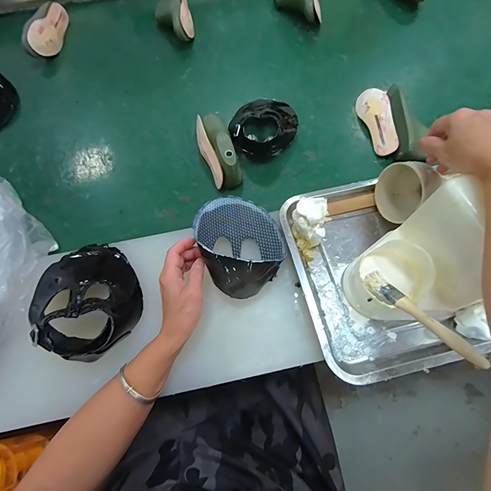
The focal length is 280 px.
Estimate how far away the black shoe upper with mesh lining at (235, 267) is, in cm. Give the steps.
Edges: (213, 199), (255, 295)
Actual span ≈ 16.1 cm
Apparent span = √((255 - 213)² + (295 - 199)²) = 105 px
Distance = focal length · actual span / apparent span = 280 · 16.1 / 105 = 42.9 cm
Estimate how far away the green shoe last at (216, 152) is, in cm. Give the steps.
Edges: (206, 115), (230, 189)
Actual span ≈ 15.6 cm
Apparent span = √((230 - 206)² + (189 - 115)²) = 78 px
Distance = focal length · actual span / apparent span = 280 · 15.6 / 78 = 56.0 cm
